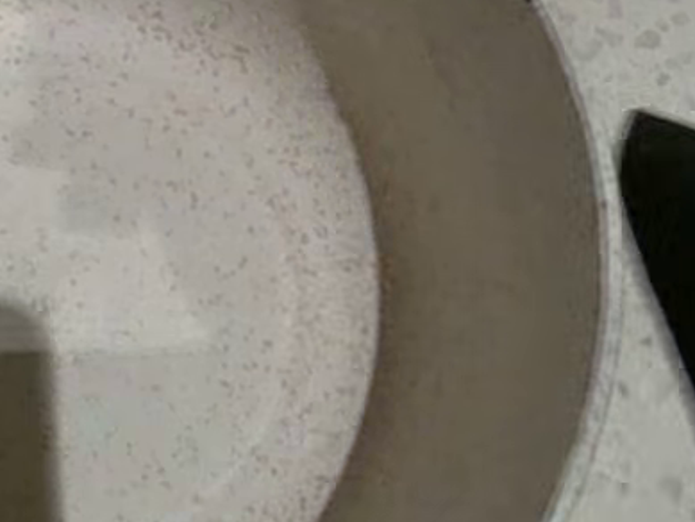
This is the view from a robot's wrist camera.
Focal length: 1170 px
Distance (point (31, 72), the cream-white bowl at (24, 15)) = 0.8 centimetres.
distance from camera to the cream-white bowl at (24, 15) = 16.0 centimetres.
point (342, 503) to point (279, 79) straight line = 5.8 centimetres.
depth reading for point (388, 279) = 16.2 centimetres.
